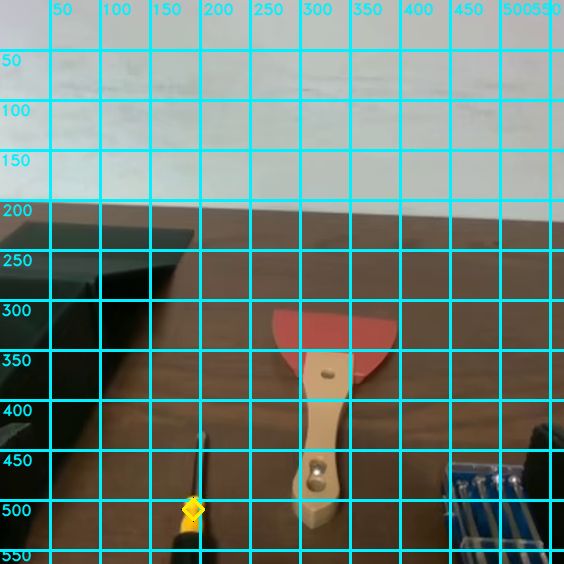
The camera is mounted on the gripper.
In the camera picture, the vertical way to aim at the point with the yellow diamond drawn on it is down.
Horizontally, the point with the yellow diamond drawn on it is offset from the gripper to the left.
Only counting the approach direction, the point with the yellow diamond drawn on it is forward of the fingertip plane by 4.3 inches.
